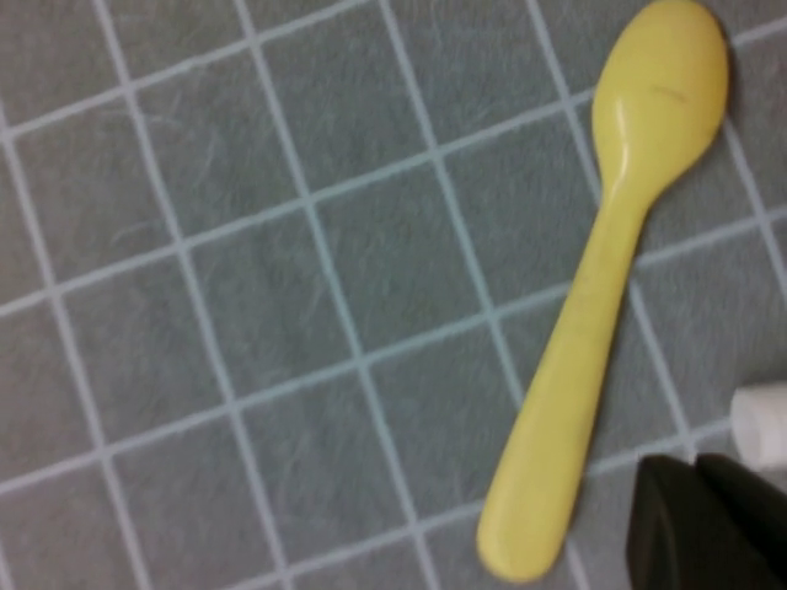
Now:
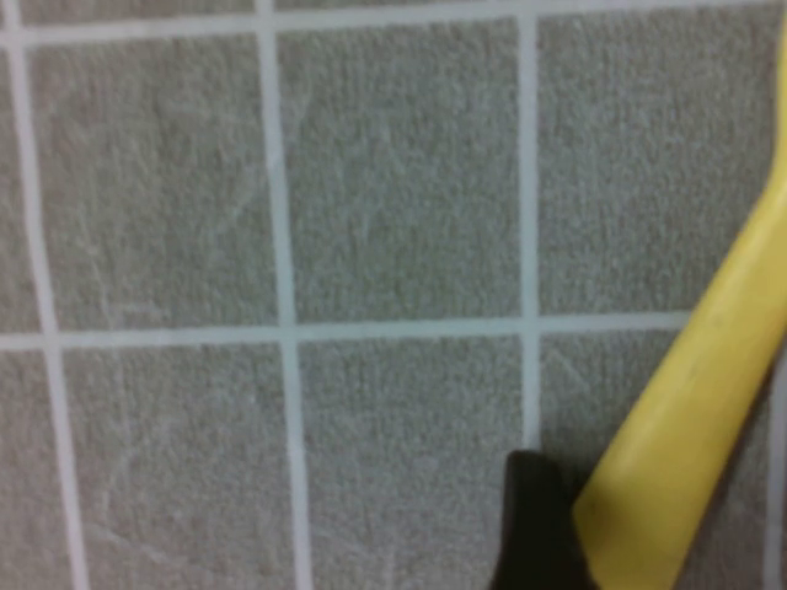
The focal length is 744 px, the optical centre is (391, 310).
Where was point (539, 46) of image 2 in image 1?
[447, 173]
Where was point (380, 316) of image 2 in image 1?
[408, 335]
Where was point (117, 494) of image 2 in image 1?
[289, 485]
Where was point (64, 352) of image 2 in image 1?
[241, 408]
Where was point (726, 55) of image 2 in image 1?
[543, 149]
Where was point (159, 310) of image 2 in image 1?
[287, 369]
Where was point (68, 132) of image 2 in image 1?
[218, 288]
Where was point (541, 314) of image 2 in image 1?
[495, 307]
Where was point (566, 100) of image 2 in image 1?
[469, 194]
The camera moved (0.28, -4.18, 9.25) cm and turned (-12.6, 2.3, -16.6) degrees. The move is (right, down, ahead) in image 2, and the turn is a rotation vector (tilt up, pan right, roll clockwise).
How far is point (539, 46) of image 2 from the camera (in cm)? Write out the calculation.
Match in image 1: (447, 173)
Lens distortion: small
With the camera's turn undone = (447, 173) rotated by (12.6, -2.3, 16.6) degrees = (484, 16)
Shift in x = 484 - 539 = -55 px
Pixels from centre = 484 - 391 = 93 px
Depth = (focal length * move right - pixels from centre * move ahead) / shift = (744 * 0.28 - 93 * 9.25) / (-55) = (208.32 - 860.25) / (-55) = -651.93 / (-55) = 11.9 cm
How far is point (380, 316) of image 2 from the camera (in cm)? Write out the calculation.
Match in image 1: (408, 335)
Lens distortion: small
With the camera's turn undone = (408, 335) rotated by (12.6, -2.3, 16.6) degrees = (394, 172)
Shift in y = 172 - 316 = -144 px
Pixels from centre = 172 - 310 = -138 px
Depth = (focal length * move down - pixels from centre * move ahead) / shift = (744 * (-4.18) - (-138) * 9.25) / (-144) = (-3109.92 - (-1276.5)) / (-144) = -1833.42 / (-144) = 12.7 cm
